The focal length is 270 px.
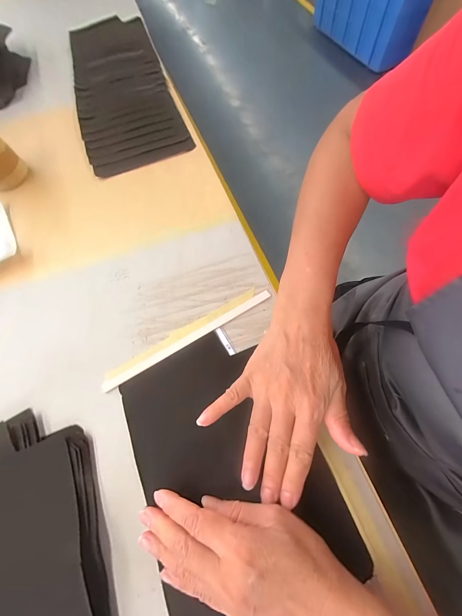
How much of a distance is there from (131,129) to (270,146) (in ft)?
5.041

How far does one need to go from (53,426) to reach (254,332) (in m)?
0.240

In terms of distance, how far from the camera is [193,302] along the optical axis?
1.113 feet

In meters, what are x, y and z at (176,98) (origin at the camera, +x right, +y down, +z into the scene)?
(-0.103, -0.396, 0.511)

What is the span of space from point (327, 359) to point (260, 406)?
0.075m

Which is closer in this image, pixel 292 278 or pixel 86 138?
pixel 292 278

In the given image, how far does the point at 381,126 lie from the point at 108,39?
63.1cm

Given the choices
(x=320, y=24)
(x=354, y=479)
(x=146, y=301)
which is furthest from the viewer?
(x=320, y=24)

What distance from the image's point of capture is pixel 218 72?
6.354 feet

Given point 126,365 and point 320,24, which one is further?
point 320,24

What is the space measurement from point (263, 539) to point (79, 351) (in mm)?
267

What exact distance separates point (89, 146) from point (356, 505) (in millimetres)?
608

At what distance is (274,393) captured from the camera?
0.243m

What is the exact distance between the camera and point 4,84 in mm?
510

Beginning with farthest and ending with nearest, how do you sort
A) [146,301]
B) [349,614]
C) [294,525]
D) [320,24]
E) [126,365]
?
1. [320,24]
2. [146,301]
3. [126,365]
4. [294,525]
5. [349,614]

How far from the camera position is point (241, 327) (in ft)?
1.056

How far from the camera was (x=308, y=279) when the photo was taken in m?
0.268

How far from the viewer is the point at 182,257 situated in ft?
1.205

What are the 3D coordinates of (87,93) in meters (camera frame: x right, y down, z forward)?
(-0.267, -0.399, 0.502)

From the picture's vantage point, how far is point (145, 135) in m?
0.456

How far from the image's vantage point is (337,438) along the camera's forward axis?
229 mm

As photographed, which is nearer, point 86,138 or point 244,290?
point 244,290

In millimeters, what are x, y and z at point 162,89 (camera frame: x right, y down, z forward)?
(-127, -409, 507)
